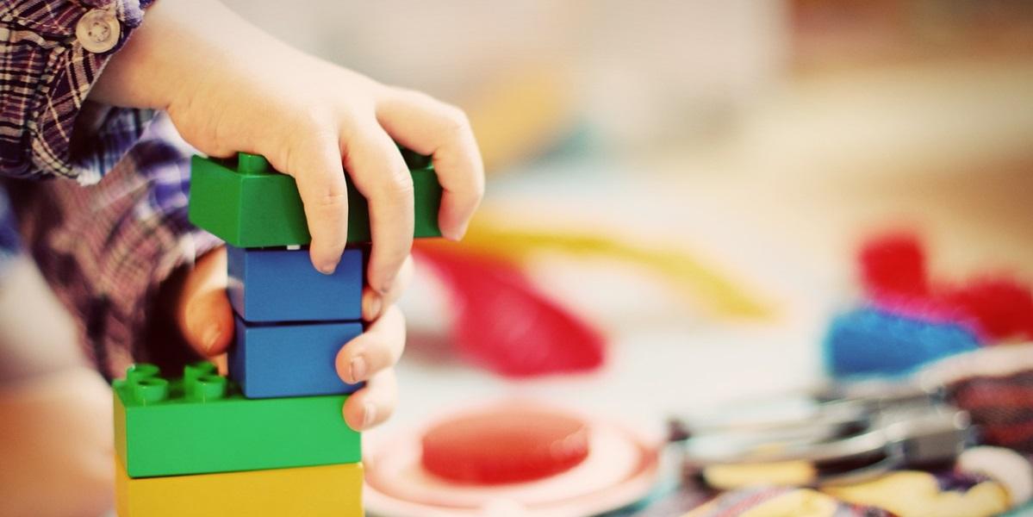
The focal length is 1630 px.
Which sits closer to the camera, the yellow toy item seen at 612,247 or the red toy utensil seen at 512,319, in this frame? red toy utensil
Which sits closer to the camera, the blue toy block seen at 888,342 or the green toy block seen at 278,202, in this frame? green toy block
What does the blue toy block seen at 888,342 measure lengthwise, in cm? 5.2
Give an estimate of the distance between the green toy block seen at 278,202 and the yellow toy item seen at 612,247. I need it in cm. 38.3
